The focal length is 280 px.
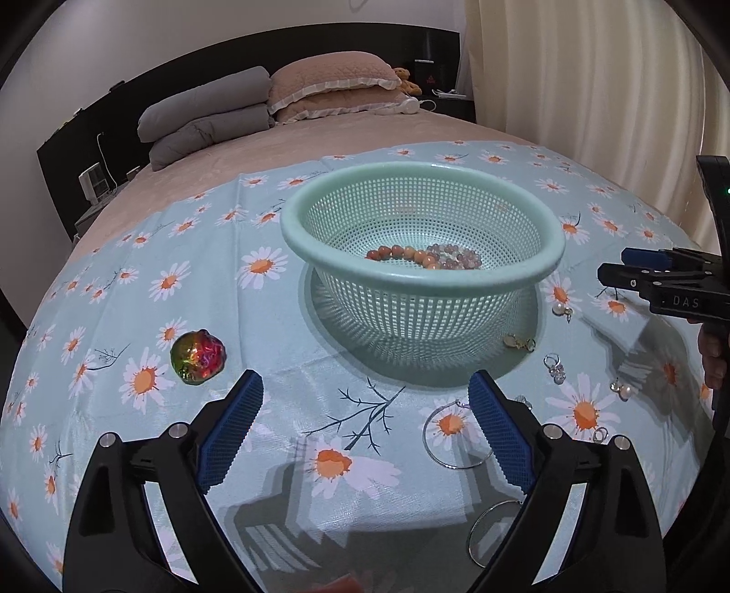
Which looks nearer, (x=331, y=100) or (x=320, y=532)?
(x=320, y=532)

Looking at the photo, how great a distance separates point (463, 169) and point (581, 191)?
0.329 metres

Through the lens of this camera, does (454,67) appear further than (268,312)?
Yes

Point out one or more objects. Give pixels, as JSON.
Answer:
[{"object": "bracelets", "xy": [424, 257]}, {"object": "hoop", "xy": [450, 436]}]

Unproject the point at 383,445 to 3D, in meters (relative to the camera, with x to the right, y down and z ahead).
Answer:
(0.011, 0.086, 0.146)

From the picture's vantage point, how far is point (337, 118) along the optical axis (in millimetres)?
1025

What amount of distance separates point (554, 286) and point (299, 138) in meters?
0.786

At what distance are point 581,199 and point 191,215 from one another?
0.667 m

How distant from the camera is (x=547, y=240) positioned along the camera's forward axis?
0.156 m

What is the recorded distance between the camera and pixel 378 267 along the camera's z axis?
12.7 cm

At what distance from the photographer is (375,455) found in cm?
14.1

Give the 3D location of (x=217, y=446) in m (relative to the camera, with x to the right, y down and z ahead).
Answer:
(-0.044, 0.045, 0.068)

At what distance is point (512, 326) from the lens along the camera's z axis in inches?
8.01

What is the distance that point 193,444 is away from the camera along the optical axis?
0.063 meters

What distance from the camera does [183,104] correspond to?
0.796 m

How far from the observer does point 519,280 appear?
0.120 m

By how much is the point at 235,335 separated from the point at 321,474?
0.129 m

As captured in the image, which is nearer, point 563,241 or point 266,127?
point 563,241
